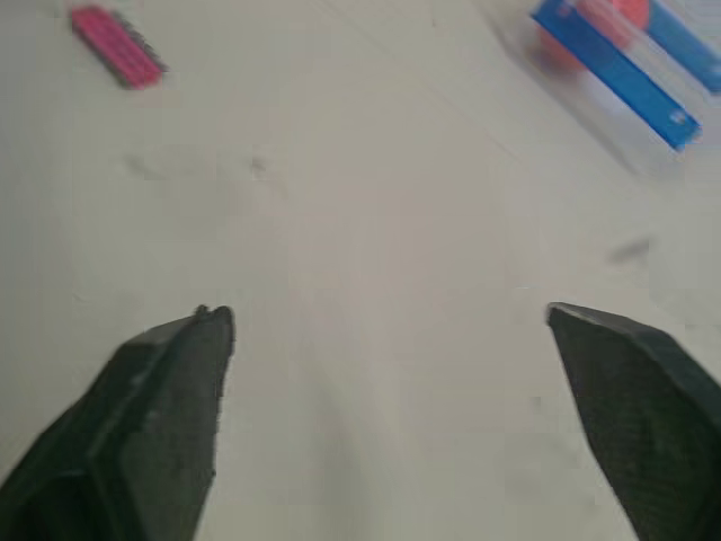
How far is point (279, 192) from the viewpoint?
8.08 inches

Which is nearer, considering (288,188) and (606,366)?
(606,366)

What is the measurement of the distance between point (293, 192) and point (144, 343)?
0.15 meters

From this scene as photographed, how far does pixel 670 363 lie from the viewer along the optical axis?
0.211 ft

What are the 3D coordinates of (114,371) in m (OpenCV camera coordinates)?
(-0.036, 0.014, 0.064)

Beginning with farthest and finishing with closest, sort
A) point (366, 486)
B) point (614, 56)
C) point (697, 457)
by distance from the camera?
1. point (614, 56)
2. point (366, 486)
3. point (697, 457)

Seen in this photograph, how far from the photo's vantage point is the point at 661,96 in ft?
1.03

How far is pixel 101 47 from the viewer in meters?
0.21

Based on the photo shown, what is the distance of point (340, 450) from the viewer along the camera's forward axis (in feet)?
0.51

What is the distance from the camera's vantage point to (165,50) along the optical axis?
22.4 centimetres

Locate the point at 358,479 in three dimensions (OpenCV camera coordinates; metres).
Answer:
(-0.001, 0.072, 0.153)

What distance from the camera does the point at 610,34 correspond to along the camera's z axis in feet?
1.06

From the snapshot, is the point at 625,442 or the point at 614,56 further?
the point at 614,56

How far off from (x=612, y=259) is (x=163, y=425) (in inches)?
11.08

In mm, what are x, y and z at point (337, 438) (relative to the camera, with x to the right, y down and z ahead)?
(-9, 59, 158)

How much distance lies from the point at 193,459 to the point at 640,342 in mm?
75

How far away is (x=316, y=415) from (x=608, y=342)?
0.11m

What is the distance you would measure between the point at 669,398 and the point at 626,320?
0.02 m

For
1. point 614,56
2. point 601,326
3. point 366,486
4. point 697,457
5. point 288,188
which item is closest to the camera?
point 697,457

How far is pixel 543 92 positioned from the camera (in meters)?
0.34

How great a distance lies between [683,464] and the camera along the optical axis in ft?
0.20

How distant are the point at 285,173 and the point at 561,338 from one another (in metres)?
0.15

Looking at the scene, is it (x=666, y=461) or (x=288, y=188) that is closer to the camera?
(x=666, y=461)
